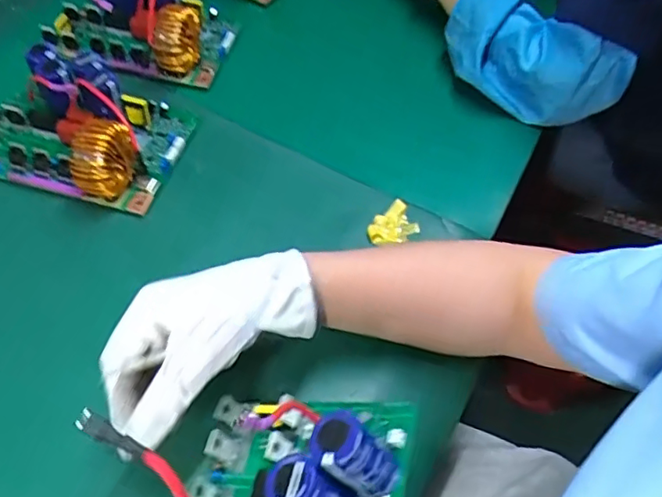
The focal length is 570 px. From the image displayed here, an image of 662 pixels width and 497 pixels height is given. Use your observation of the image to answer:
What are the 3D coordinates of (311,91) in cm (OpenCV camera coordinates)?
(-2.9, -23.6, 84.9)

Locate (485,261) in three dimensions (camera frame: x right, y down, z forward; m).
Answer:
(0.116, 0.009, 0.424)

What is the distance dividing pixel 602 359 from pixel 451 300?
4.11 inches

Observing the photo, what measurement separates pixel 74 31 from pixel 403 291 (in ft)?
1.63

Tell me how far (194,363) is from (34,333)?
0.847 feet

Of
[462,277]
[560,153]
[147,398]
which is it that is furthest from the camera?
[560,153]

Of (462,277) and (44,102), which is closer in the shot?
(462,277)

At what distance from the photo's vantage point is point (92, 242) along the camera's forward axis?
1.683 ft

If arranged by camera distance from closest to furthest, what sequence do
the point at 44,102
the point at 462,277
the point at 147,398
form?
1. the point at 147,398
2. the point at 462,277
3. the point at 44,102

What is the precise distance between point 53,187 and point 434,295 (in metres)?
0.35

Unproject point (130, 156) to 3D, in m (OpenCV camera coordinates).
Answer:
(-0.177, -0.081, 0.499)

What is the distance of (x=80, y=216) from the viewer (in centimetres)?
51.3

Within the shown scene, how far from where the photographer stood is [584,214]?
0.88 m

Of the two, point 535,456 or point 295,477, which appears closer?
point 295,477

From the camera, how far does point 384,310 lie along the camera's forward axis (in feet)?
1.34

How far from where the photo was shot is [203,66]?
62.2 centimetres

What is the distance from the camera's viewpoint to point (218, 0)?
74.8cm

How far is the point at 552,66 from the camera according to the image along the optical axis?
1.887 feet

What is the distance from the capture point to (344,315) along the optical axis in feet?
1.33

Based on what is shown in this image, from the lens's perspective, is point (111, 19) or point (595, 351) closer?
point (595, 351)

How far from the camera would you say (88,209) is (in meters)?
0.51

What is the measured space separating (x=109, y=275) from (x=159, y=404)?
0.756 feet

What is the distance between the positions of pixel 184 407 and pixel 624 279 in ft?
0.90
